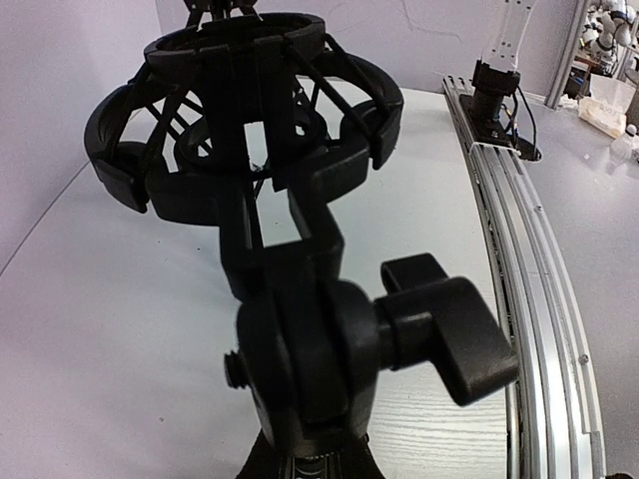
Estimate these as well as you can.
Prompt: distance from the surface at x=579, y=172 to the surface at x=109, y=68? Give it in metres. Just the number.
Response: 1.01

Prompt: Pick the nearer of the surface at x=109, y=68 and the surface at x=44, y=274.
Response: surface at x=44, y=274

Prompt: how far away is the surface at x=579, y=172 from the camera in this shot
Give it in metres. Just the number.
Response: 0.52

Prompt: From this vantage point, how far off is the surface at x=517, y=382? Give it in metres. Just the number.
Response: 0.28

Prompt: Who's closer to the camera, the surface at x=86, y=354 or the surface at x=440, y=209?
Response: surface at x=86, y=354

Prompt: Depth estimate for the surface at x=373, y=232, please. Give it in metres. Just the number.
Response: 0.43

